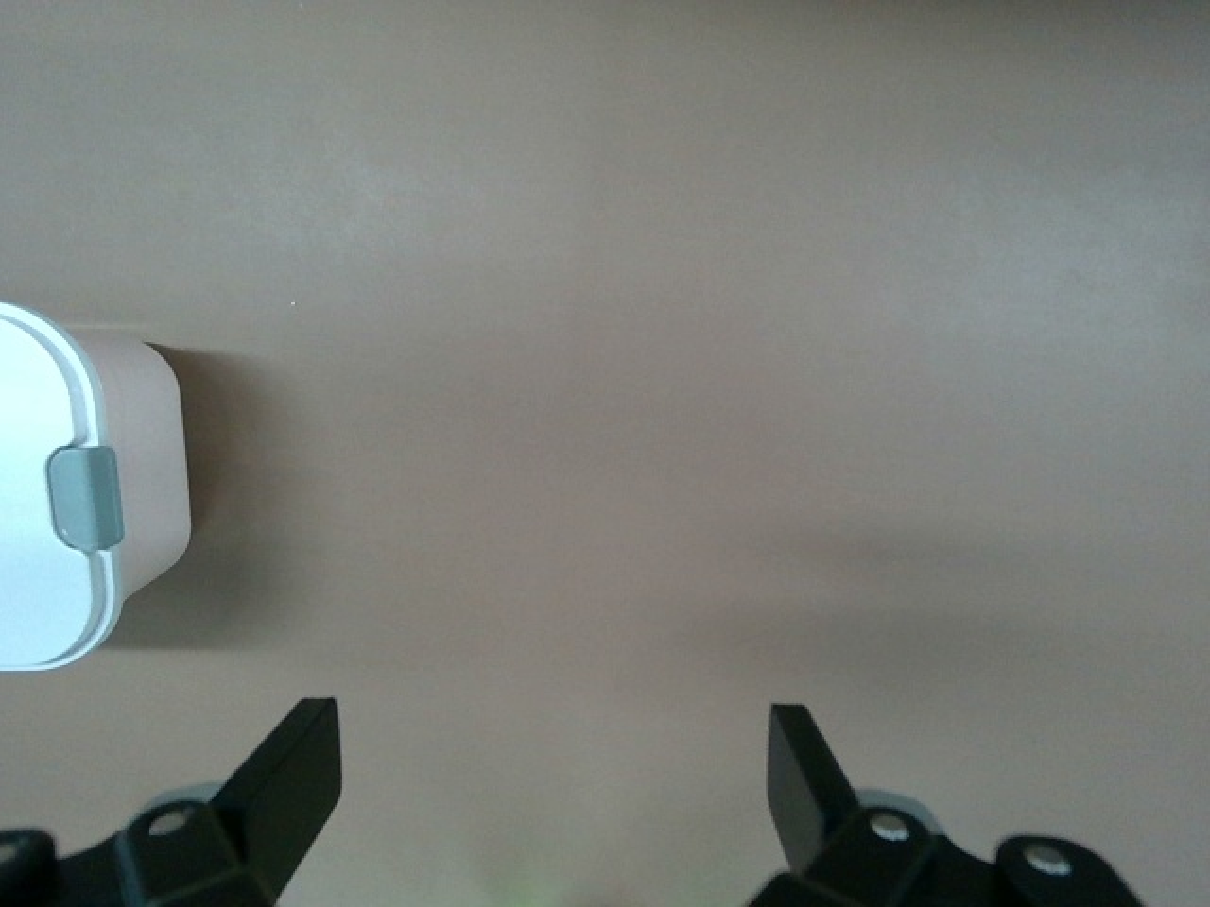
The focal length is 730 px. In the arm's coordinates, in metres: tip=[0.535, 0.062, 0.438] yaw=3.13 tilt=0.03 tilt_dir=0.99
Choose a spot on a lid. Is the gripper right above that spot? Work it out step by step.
Lid: pixel (61, 505)
Where the gripper would land: (600, 454)
Offset right in the image ≈ -0.323 m
Offset up in the image ≈ -0.006 m
Image right, in the arm's axes = (cos(yaw), sin(yaw)) = (cos(3.13), sin(3.13)) = (-1.000, 0.012)
Image up, in the arm's axes = (-sin(yaw), cos(yaw)) = (-0.012, -1.000)
Move = offset right × image right + offset up × image up = -0.323 × (-1.000, 0.012) + (-0.006) × (-0.012, -1.000) = (0.323, 0.002) m
Target = tip + move = (0.535, 0.062) + (0.323, 0.002) = (0.858, 0.064) m
Distance to move = √(0.323² + 0.002²) = 0.323 m
Lined up (within 0.02 m)? 0.323 ≥ 0.02, so no
